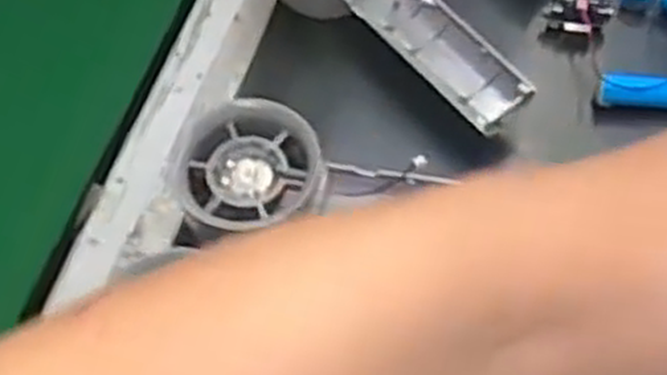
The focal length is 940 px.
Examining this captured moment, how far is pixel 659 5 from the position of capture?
453 mm

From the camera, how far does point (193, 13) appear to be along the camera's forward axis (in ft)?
1.546

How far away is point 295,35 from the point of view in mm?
460

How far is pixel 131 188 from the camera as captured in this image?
43.3 cm

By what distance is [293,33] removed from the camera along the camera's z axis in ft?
1.511

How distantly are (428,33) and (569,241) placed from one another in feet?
0.735

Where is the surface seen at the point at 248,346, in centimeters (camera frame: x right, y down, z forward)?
(-2.0, 3.8, 23.7)

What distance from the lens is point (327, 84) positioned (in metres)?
0.454

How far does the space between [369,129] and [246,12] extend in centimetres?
8.8

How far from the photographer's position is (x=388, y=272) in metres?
0.236

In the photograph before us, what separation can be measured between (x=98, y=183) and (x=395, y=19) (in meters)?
0.152

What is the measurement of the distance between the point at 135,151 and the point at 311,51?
0.094 meters

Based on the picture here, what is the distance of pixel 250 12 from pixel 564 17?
155mm

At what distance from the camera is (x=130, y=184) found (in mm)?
435

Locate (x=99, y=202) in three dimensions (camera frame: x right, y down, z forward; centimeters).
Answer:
(-10.0, 0.6, 43.0)

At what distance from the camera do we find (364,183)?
1.292 ft

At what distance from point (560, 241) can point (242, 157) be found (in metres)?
0.186

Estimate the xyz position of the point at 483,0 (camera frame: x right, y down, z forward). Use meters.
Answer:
(0.081, -0.101, 0.501)
